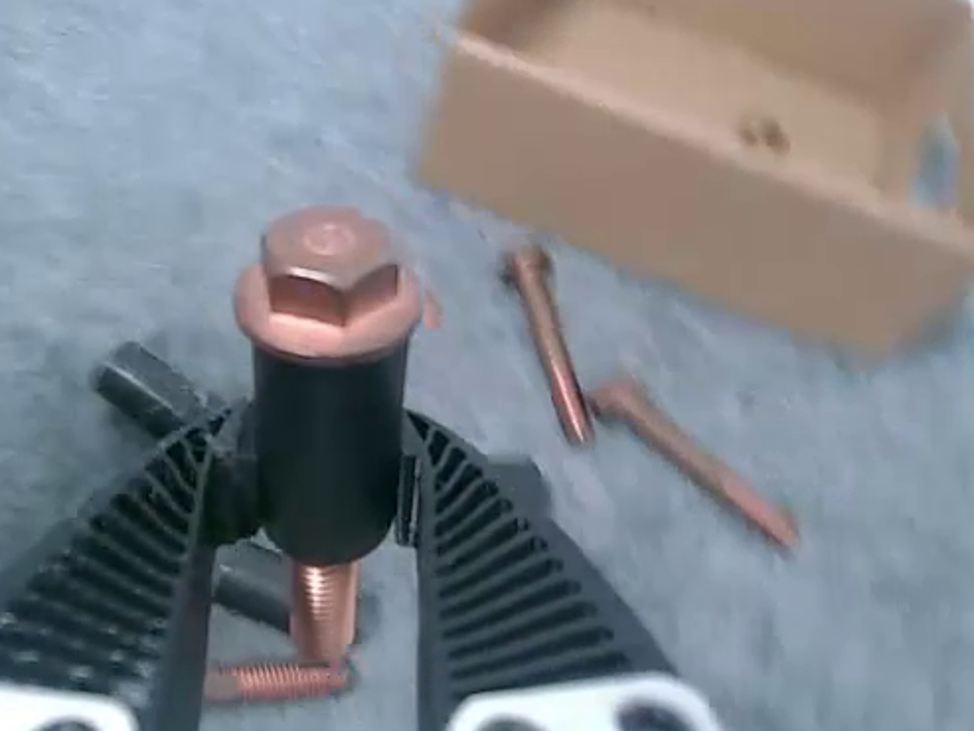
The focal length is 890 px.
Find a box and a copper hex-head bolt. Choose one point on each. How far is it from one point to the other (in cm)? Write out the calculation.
Box: at (688, 87), depth ≈ 42.2 cm
Copper hex-head bolt: at (526, 265), depth ≈ 31.7 cm
Difference across the image ≈ 12.6 cm
Depth difference = 42.2 - 31.7 = 10.5 cm
Total distance = sqrt(difference across the image^2 + depth difference^2) = sqrt(12.6^2 + 10.5^2) = 16.4 cm
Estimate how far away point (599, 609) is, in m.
0.09
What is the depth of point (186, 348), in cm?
28.4
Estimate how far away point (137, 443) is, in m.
0.26
